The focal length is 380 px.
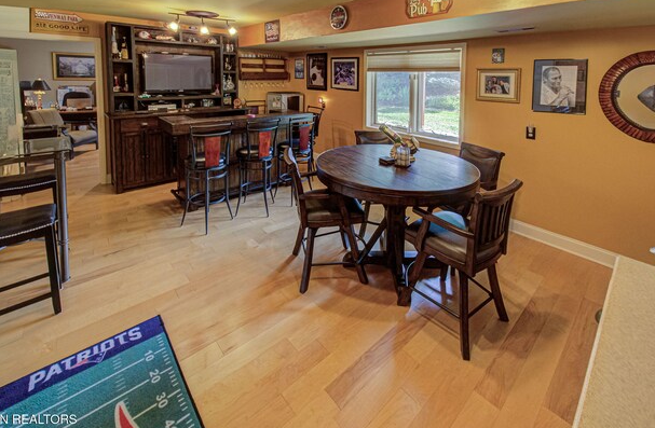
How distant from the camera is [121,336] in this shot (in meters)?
2.30

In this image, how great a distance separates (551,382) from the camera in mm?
2017

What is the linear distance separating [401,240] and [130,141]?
398 centimetres

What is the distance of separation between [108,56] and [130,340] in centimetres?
420

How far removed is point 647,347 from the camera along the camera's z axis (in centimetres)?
80

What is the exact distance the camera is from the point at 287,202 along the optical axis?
4835 mm

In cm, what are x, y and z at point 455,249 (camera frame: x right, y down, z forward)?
(75, 21, 226)

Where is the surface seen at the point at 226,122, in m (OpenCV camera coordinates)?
(-1.14, -1.03, 4.31)

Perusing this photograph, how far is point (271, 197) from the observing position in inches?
196

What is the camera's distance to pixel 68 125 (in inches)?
330

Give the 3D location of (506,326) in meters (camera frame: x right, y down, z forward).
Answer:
(1.15, 0.72, 2.47)

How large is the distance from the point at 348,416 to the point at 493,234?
50.3 inches

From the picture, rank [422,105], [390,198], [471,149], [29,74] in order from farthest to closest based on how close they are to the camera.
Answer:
1. [29,74]
2. [422,105]
3. [471,149]
4. [390,198]

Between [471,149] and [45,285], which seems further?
[471,149]

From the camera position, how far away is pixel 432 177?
2657mm

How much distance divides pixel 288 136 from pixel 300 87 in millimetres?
2178

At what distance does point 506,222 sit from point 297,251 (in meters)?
1.74

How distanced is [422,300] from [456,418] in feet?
3.33

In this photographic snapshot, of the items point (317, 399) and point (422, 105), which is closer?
point (317, 399)

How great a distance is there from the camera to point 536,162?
370 centimetres

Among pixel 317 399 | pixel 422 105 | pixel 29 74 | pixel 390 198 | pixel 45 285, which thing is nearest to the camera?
pixel 317 399

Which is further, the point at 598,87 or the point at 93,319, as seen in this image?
the point at 598,87

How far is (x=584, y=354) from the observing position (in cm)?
222
